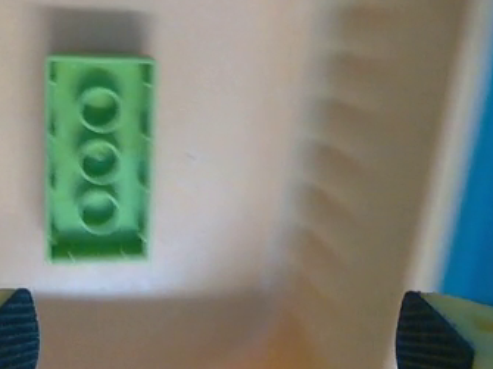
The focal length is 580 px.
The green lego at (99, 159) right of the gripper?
no
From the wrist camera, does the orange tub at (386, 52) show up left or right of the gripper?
right
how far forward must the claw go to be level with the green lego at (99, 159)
8.0 centimeters
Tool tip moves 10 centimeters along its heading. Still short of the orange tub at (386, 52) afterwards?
no
